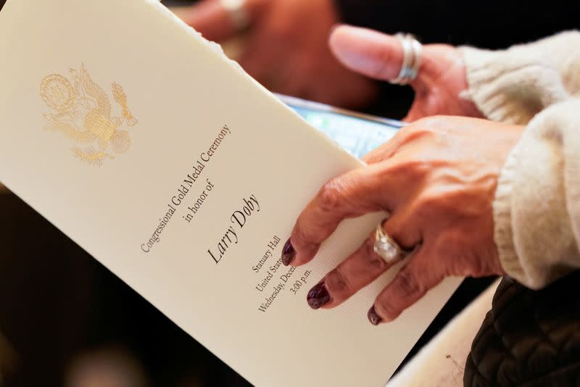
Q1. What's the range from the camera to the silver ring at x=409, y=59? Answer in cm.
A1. I'd estimate 37.9 cm.

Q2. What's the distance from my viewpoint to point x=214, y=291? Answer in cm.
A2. Approximately 31.0 cm.

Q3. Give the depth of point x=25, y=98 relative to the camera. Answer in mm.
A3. It's roughly 292 mm from the lens.

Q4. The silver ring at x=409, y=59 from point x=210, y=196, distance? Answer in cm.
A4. Somewhere around 13.0 cm.

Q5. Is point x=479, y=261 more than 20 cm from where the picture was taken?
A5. yep

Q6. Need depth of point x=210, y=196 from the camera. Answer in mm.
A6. 296 mm, roughly.

